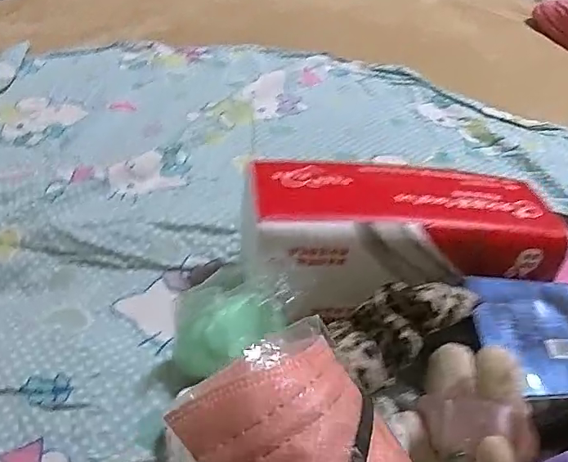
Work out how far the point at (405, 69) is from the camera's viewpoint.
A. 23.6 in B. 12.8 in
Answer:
A
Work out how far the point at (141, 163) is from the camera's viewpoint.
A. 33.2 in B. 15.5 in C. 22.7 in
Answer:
B
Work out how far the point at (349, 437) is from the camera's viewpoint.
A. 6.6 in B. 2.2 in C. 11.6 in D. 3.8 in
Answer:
D
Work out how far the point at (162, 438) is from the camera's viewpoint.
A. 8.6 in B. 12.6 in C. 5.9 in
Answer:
A
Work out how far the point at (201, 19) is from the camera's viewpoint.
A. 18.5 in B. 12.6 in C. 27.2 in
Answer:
C
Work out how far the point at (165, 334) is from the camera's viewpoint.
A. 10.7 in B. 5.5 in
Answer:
A
